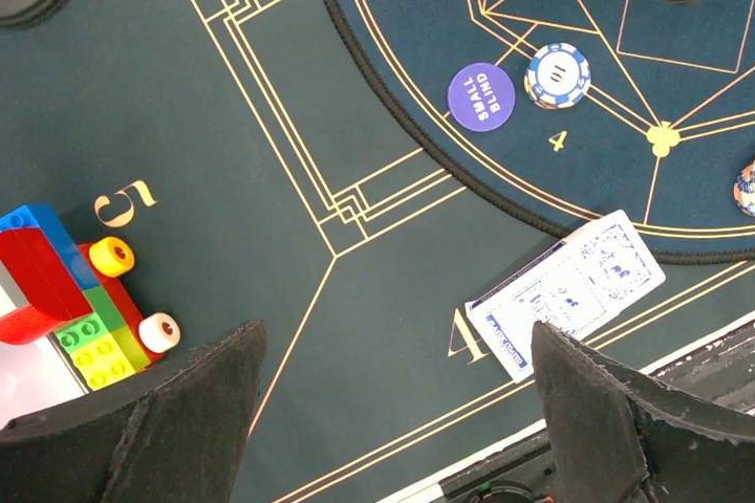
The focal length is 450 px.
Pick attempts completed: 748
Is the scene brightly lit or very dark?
The scene is brightly lit.
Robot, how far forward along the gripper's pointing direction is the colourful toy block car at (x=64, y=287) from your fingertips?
3.6 in
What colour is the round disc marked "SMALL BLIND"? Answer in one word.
Purple
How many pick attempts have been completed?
A total of 748 pick attempts have been completed.
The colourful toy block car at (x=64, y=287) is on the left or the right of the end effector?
left
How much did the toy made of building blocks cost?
The photo can't tell us what the toy cost.
